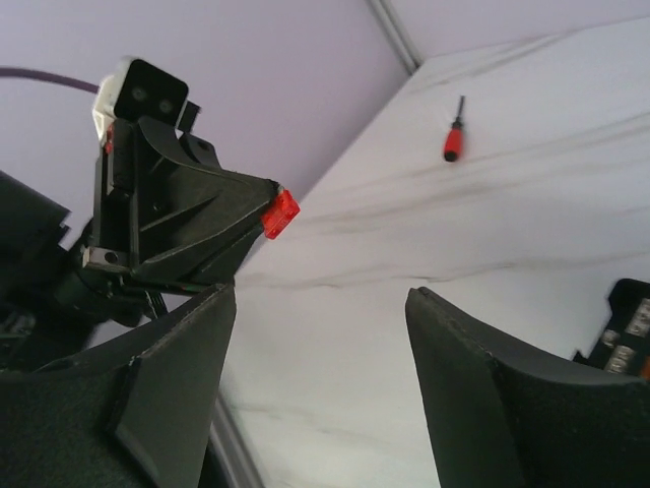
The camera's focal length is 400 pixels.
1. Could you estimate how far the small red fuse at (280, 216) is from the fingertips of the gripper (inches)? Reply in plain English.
Around 1.4 inches to the small red fuse at (280, 216).
